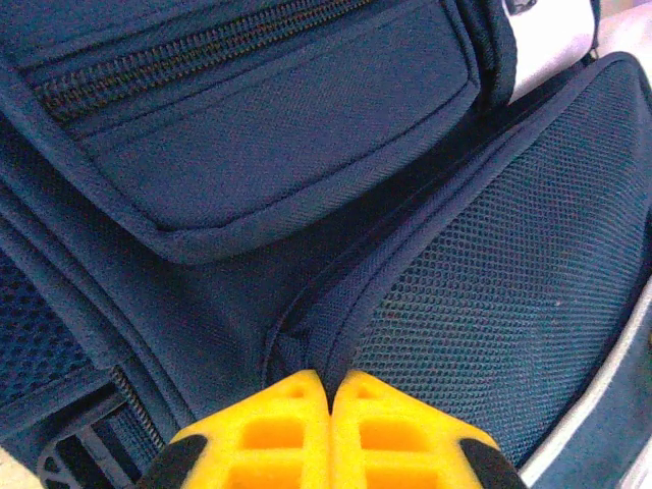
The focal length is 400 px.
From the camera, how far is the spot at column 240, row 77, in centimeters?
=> The spot at column 240, row 77 appears at a camera distance of 9.5 cm.
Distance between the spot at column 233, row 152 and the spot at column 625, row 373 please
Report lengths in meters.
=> The vector from the spot at column 233, row 152 to the spot at column 625, row 373 has a length of 0.174 m.
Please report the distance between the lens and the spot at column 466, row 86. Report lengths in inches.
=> From where the picture was taken, the spot at column 466, row 86 is about 4.8 in away.
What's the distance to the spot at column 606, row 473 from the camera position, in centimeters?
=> Relative to the camera, the spot at column 606, row 473 sits at a depth of 15.9 cm.
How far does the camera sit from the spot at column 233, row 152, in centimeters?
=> The distance from the camera to the spot at column 233, row 152 is 9.0 cm.
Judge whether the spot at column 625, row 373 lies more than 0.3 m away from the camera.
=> no
